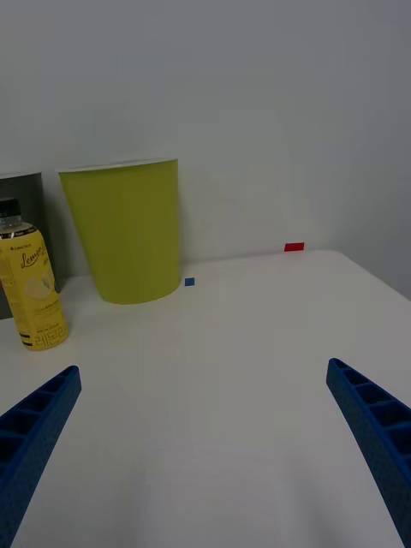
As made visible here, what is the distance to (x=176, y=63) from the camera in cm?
59.7

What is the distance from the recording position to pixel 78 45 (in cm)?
57.4

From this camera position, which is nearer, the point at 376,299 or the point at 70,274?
the point at 376,299

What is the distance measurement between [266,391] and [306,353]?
0.086 meters

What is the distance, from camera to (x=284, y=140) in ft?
2.186

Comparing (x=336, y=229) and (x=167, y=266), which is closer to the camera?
(x=167, y=266)

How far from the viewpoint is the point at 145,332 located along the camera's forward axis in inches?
19.22

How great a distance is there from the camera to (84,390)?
38.1cm

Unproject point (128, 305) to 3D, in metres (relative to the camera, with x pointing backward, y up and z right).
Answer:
(-0.579, -0.053, -0.131)

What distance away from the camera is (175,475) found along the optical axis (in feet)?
0.897

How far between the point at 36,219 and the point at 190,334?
0.333 m

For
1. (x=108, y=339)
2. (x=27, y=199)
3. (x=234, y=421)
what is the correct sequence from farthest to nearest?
(x=27, y=199) > (x=108, y=339) > (x=234, y=421)

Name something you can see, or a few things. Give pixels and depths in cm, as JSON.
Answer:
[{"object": "light green bin", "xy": [127, 229], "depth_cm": 52.1}, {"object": "yellow bottle", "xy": [32, 286], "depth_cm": 43.4}]

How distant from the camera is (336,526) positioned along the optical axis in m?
0.228

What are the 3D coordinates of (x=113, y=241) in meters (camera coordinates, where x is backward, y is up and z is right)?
(-0.528, 0.053, -0.143)

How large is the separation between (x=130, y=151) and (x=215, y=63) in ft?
0.732

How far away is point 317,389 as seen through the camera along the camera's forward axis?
351 millimetres

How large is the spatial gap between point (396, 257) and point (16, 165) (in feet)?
2.791
